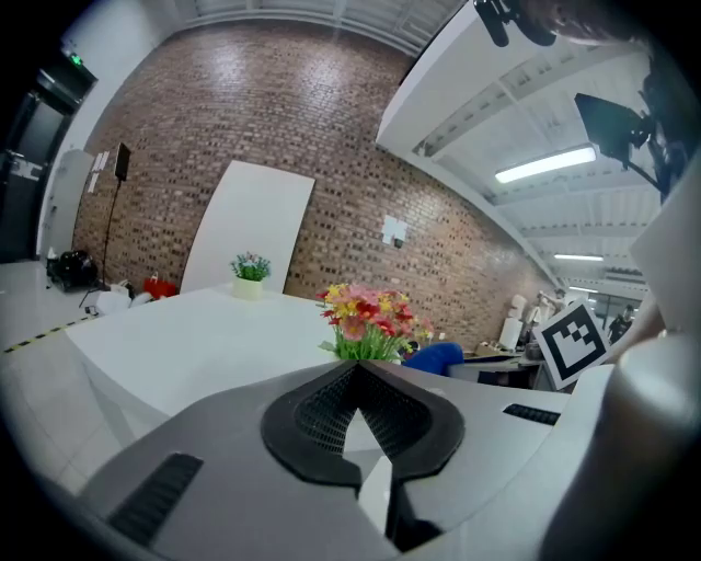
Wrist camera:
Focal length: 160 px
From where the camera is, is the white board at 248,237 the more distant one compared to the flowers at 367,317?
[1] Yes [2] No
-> 1
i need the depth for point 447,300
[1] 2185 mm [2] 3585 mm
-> 1
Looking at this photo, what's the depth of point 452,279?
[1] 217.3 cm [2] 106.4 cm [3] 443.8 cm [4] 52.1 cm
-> 1
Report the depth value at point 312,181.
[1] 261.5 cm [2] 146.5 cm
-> 2
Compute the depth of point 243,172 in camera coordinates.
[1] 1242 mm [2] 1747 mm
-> 1
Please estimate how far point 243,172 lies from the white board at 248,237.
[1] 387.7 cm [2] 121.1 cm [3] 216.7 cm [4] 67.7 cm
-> 4
